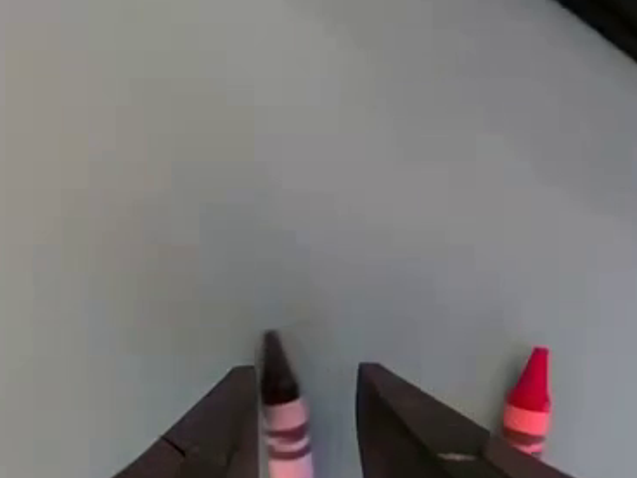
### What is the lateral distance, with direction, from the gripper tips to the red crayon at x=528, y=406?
Right 4.5 cm

